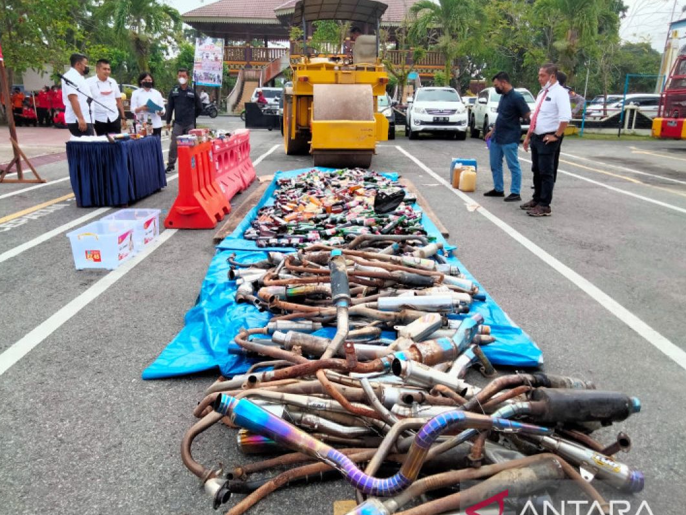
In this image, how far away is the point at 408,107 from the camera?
2249 cm

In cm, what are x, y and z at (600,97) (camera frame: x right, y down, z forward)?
(1721, -1070, 3824)

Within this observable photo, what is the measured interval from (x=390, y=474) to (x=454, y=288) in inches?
87.2

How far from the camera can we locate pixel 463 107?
21.3m

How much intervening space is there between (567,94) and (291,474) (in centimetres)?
751

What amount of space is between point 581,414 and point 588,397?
85 millimetres

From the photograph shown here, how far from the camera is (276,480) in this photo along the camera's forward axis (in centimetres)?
254

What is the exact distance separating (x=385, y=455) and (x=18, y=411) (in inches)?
83.7

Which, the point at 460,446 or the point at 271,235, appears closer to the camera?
the point at 460,446

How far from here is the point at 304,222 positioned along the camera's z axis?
7108mm

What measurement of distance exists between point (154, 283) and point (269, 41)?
143ft

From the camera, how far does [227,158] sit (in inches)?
373

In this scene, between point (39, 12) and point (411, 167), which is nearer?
point (411, 167)

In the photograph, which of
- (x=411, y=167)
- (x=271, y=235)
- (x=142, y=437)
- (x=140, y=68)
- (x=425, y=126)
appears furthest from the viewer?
(x=140, y=68)

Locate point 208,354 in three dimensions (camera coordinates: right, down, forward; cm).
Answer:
(-90, 64, 381)

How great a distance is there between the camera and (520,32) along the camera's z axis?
34.5 m

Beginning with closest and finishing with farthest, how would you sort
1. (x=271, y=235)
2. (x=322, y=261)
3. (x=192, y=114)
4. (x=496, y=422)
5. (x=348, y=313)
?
(x=496, y=422) → (x=348, y=313) → (x=322, y=261) → (x=271, y=235) → (x=192, y=114)

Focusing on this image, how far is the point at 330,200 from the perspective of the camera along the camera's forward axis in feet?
26.6

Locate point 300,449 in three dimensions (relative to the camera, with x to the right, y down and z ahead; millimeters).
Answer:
(-185, 847, 2513)

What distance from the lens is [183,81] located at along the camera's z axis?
1139 cm

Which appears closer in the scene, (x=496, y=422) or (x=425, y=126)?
(x=496, y=422)

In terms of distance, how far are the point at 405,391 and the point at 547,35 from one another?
3728 centimetres

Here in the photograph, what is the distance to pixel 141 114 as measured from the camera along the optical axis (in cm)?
1184
